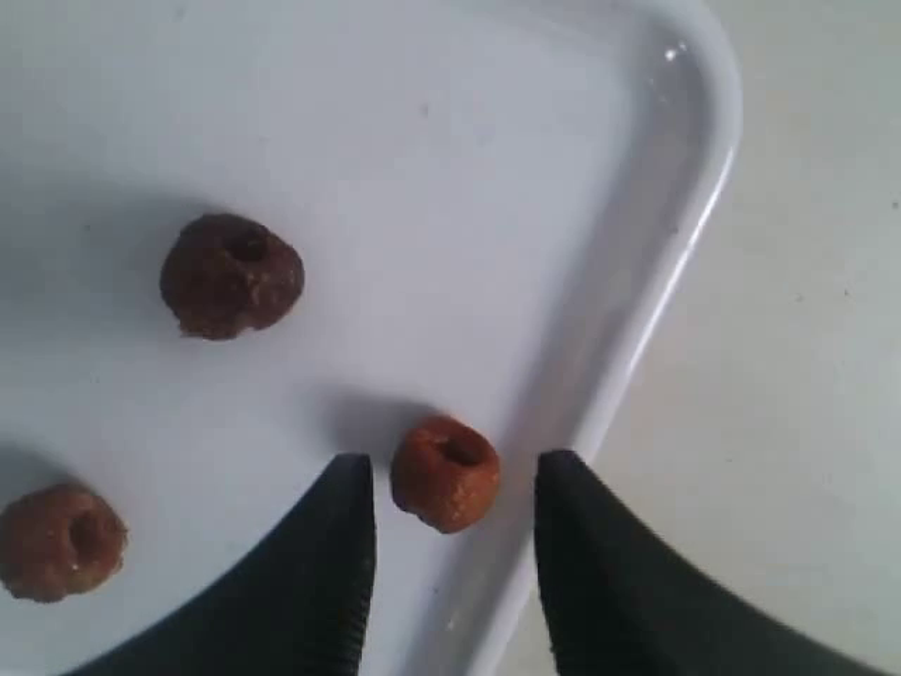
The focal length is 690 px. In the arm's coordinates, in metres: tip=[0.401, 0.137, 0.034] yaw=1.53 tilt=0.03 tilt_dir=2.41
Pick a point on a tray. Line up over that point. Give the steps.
Tray: at (423, 128)
Where the gripper would land: (448, 380)
Offset right in the picture ≈ -0.006 m
Offset up in the picture ≈ 0.059 m
Picture right, in the arm's axes = (cos(yaw), sin(yaw)) = (cos(1.53), sin(1.53)) = (0.041, 0.999)
Picture up, in the arm's axes = (-sin(yaw), cos(yaw)) = (-0.999, 0.041)
Move = offset right · picture right + offset up · picture up = -0.006 · (0.041, 0.999) + 0.059 · (-0.999, 0.041) = (-0.059, -0.004) m
New position = tip + move = (0.401, 0.137) + (-0.059, -0.004) = (0.342, 0.133) m
Length of the move = √((-0.059)² + (-0.004)²) = 0.059 m
Lined up to begin with (within 0.02 m)? 0.059 ≥ 0.02, so no
